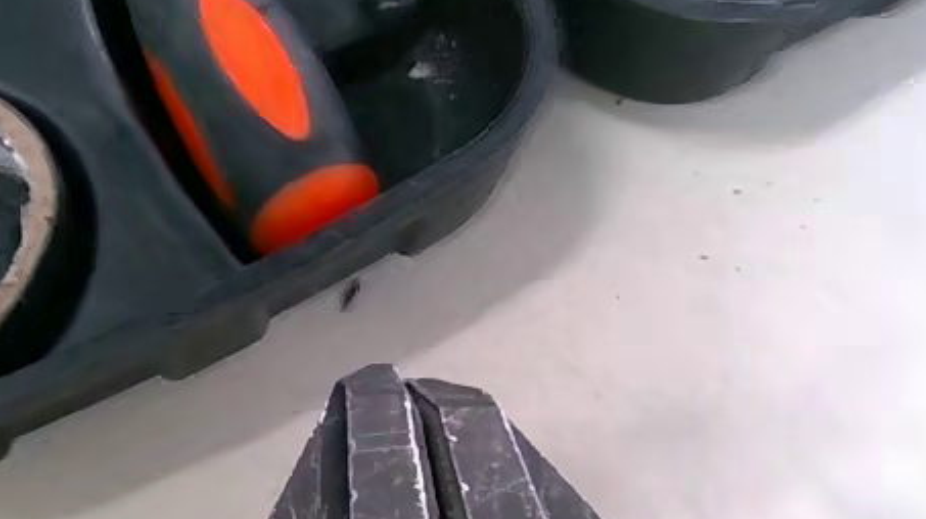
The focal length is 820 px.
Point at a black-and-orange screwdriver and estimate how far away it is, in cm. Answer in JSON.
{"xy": [250, 97], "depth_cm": 12.4}
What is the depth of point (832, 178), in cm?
14.9
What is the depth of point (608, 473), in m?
0.129
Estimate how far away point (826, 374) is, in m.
0.135
